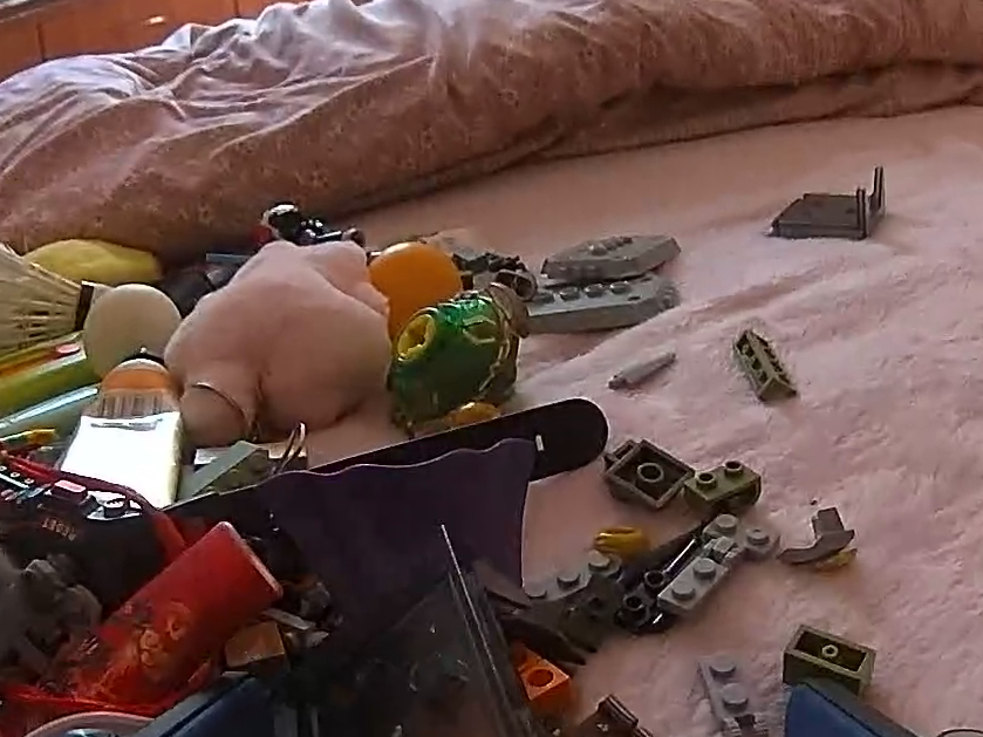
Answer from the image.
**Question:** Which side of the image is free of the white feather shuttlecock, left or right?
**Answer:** right

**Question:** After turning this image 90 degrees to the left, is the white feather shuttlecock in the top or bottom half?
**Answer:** bottom

